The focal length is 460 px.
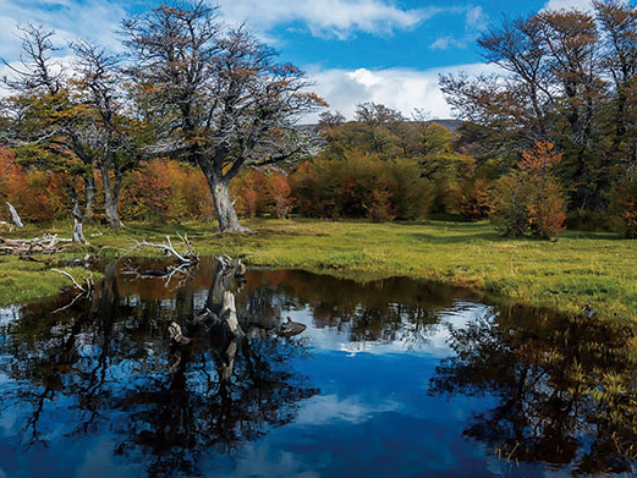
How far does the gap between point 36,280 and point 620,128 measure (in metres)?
36.5

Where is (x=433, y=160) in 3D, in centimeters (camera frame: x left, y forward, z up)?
(-1314, 5209, 896)

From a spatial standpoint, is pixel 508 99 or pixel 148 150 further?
pixel 508 99

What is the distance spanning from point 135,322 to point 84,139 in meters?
22.8

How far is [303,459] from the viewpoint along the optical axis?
5371mm

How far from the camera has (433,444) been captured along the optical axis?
18.6ft

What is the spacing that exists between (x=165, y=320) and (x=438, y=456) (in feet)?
23.2

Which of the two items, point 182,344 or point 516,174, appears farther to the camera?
point 516,174

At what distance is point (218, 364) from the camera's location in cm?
794

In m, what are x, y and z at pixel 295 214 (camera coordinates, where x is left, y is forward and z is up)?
(2.53, 49.55, 2.67)

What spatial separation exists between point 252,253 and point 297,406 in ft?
47.7

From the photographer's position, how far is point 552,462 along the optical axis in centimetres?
517

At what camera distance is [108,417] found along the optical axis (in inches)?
242

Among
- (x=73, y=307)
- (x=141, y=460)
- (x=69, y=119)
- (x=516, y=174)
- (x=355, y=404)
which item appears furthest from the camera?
(x=69, y=119)

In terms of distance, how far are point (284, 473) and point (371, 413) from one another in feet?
5.87

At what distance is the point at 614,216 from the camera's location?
24723 mm

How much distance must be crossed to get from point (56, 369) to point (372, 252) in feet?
47.6

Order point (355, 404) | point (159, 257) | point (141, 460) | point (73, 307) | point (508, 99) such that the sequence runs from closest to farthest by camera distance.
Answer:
point (141, 460) → point (355, 404) → point (73, 307) → point (159, 257) → point (508, 99)

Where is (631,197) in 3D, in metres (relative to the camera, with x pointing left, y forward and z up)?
(-16.17, 23.60, 2.15)

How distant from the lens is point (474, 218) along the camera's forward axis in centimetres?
4238

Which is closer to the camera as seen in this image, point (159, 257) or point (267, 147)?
point (159, 257)

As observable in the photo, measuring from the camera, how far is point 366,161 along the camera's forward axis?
140 ft

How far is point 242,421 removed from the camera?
614 cm
